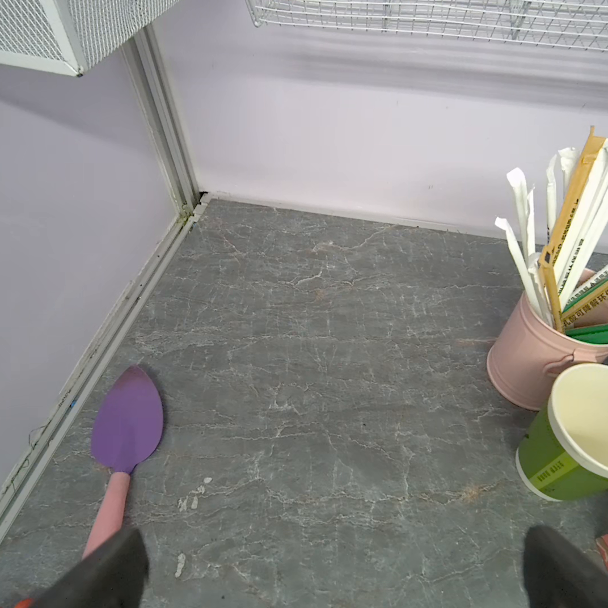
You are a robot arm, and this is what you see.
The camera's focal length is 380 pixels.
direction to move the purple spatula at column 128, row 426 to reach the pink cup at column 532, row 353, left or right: right
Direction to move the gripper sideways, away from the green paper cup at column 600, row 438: left.
